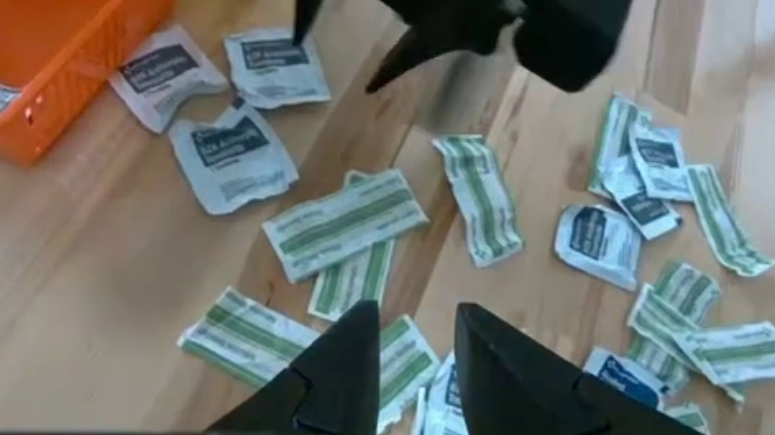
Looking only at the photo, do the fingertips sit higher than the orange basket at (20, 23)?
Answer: No
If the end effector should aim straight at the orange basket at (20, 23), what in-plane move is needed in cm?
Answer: Left by 18.6cm; up by 6.8cm
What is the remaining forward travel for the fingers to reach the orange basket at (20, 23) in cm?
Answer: 18.9cm
